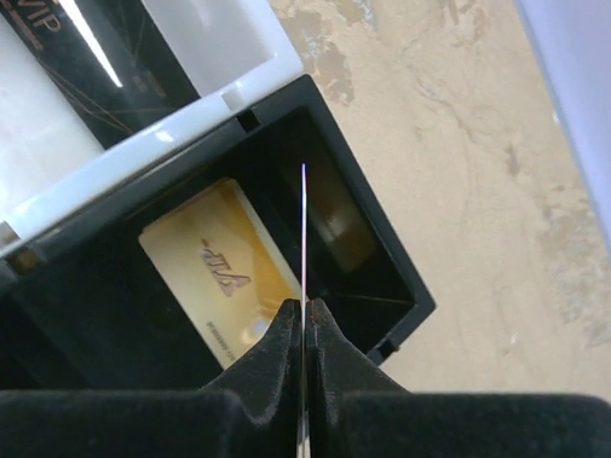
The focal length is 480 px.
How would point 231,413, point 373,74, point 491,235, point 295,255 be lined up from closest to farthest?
point 231,413, point 295,255, point 373,74, point 491,235

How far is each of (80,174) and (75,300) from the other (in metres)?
0.088

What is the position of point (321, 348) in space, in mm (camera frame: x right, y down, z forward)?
(3, 25, 99)

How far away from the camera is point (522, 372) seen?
360 mm

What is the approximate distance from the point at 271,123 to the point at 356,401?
162 mm

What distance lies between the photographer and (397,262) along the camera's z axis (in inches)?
8.48

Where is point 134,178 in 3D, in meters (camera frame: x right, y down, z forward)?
(-0.057, -0.017, 0.159)

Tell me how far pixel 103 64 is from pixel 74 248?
0.371ft

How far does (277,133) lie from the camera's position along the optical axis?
21.8 cm

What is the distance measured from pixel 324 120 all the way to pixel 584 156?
31.7 cm

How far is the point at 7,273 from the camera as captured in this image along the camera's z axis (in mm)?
141

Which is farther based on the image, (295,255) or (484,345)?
(484,345)

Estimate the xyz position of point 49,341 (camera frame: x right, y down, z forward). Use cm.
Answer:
(-11.5, 5.1, 21.0)

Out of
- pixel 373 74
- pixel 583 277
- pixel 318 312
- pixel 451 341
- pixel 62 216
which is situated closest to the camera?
pixel 318 312

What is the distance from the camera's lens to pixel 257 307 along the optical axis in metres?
0.257

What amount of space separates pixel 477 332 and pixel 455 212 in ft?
0.293

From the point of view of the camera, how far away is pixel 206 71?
229 mm

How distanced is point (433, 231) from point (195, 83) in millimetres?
181

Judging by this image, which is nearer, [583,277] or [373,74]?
[373,74]

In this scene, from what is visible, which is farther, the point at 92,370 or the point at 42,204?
the point at 92,370

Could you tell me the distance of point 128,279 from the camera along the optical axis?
0.227m

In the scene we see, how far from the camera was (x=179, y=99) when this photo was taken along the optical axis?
0.239 meters

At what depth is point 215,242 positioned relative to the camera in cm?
24.8
